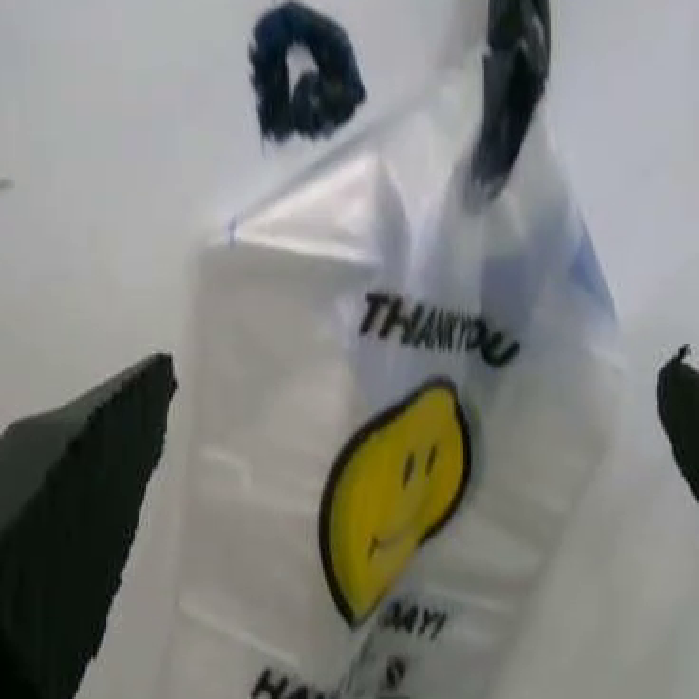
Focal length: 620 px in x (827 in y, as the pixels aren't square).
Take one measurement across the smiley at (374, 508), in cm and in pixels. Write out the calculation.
Actual size ~ 13.2 cm
Edges: (323, 569), (461, 406)
Apparent size = sqrt((461 - 323)**2 + (569 - 406)**2) = 214 px
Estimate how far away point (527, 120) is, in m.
0.356
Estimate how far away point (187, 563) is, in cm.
35.8
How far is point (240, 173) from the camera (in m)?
0.329
